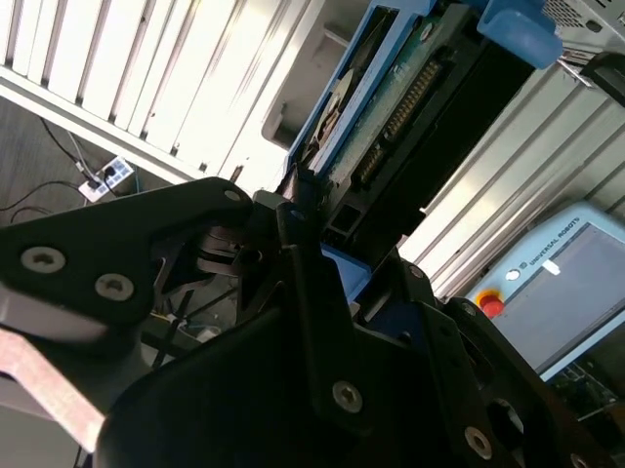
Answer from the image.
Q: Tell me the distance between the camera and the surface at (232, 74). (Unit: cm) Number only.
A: 43.4
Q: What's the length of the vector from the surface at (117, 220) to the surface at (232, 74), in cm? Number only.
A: 39.5
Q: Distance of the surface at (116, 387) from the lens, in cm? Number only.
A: 6.3
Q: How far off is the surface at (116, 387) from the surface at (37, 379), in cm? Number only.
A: 1.3
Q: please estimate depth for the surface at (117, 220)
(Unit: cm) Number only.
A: 8.2
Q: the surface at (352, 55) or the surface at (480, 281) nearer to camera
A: surface at (352, 55)
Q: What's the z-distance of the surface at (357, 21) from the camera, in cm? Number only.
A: 39.4
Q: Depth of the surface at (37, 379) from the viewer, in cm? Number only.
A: 6.3
